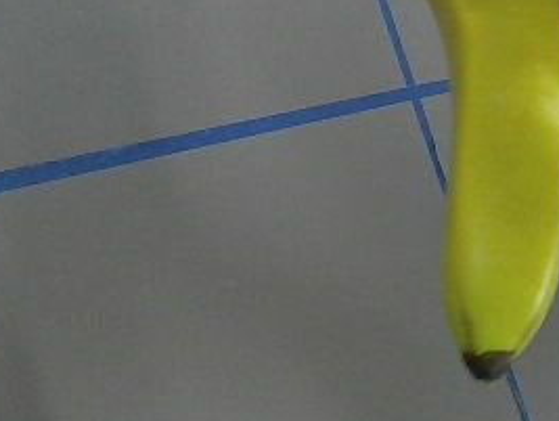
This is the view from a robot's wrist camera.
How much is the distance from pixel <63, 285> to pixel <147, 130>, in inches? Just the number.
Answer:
4.0
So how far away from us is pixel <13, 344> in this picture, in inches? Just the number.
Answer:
17.5
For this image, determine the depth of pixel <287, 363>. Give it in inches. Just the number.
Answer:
22.1
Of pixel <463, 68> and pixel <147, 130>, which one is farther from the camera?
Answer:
pixel <147, 130>
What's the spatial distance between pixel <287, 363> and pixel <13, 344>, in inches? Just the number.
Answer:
6.9
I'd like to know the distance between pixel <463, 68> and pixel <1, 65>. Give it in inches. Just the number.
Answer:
9.6
